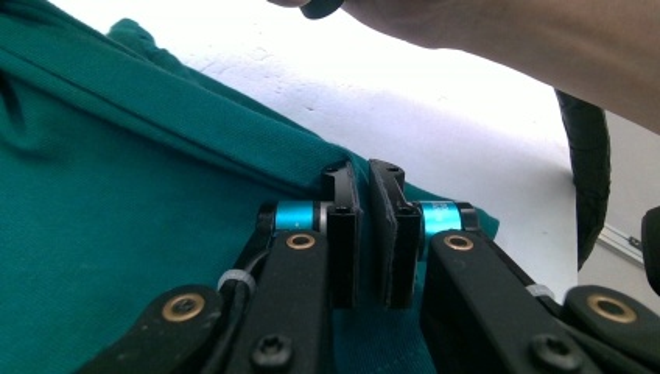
Operator: distance from camera to the point at (565,162)?
Robot: approximately 0.223 m
Operator: What distance is there between the point at (565,162) and the point at (41,284)?
Robot: approximately 0.277 m
Operator: Answer this for the image: the point at (161,156) closer to the camera than the point at (41,284)?
Robot: no
Operator: How much farther from the viewer is the point at (584,172) than the point at (640,75)?
Robot: approximately 0.055 m
